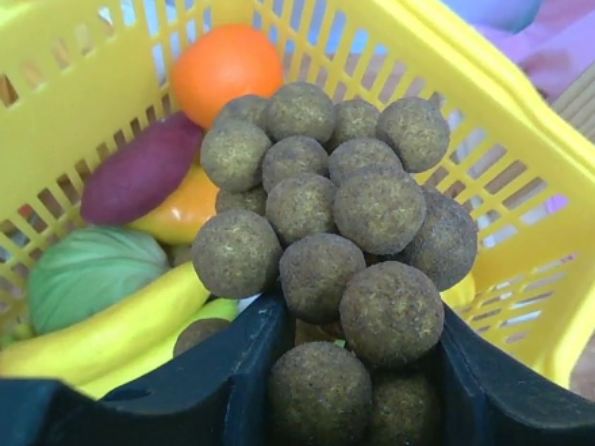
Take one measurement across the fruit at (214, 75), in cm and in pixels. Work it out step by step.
True span ≈ 7.3 cm
Edge pixels: (176, 96), (272, 46)
Span in the image = √((272 − 176)² + (96 − 46)²) = 108 px
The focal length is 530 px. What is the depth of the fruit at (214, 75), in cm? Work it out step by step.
Depth = focal length × true span ÷ span in the image = 530 × 7.3 ÷ 108 = 35.8 cm
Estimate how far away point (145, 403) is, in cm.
6.6
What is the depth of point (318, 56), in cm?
35.8
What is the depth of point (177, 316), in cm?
34.4
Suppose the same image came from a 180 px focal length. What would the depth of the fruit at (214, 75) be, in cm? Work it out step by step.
Depth = focal length × true span ÷ span in the image = 180 × 7.3 ÷ 108 = 12.2 cm
